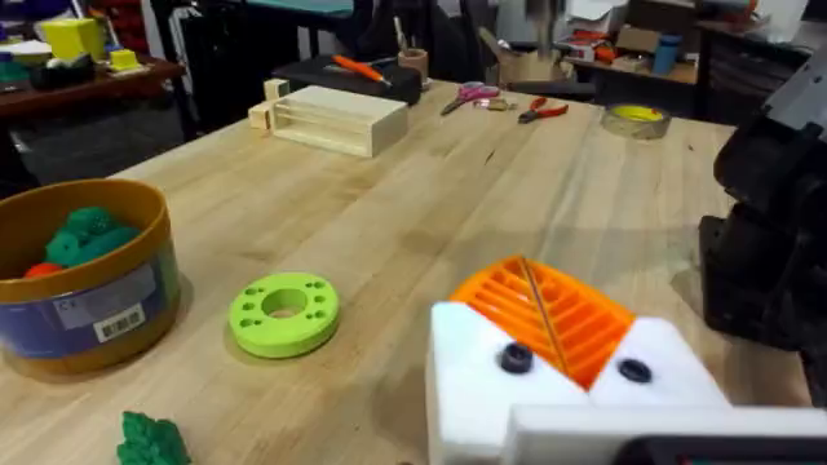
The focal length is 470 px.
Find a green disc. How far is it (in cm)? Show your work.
Pixel: (286, 308)
Opposite edges: (229, 315), (337, 315)
Span in pixels = 337 − 229 = 108 px
Physical span ≈ 8.6 cm
Distance from the camera = focal length × physical span / span in pixels = 470 × 8.6 / 108 = 37.4 cm
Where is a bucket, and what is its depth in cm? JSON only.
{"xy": [87, 314], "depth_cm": 31.3}
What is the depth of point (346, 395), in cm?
33.8
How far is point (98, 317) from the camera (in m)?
0.320
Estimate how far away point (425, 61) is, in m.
0.940
